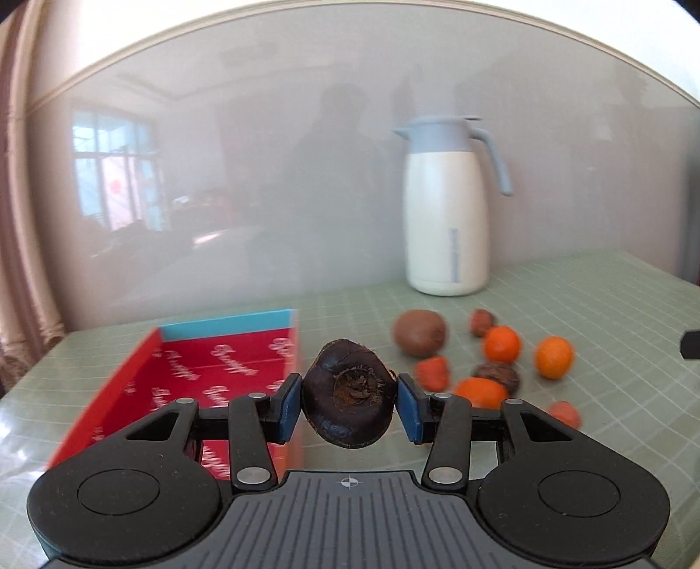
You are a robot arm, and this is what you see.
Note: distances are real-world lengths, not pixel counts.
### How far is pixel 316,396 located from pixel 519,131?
Just about 0.617 metres.

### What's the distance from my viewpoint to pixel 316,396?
Roughly 0.119 metres.

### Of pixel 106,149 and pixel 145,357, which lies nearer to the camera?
Pixel 145,357 is nearer the lens.

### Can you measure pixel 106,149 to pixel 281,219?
approx 0.380 metres

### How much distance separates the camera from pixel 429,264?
Depth: 0.450 metres.

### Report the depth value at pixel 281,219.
0.517 metres, roughly.

